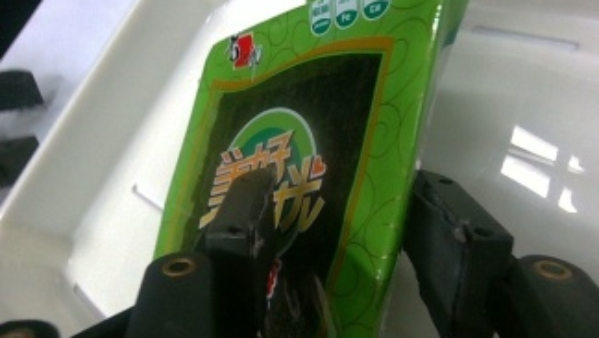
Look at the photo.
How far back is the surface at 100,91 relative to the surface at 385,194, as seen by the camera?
Approx. 111 mm.
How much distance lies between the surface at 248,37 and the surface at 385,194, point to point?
Approx. 92 mm.
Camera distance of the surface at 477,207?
Approx. 81 mm.
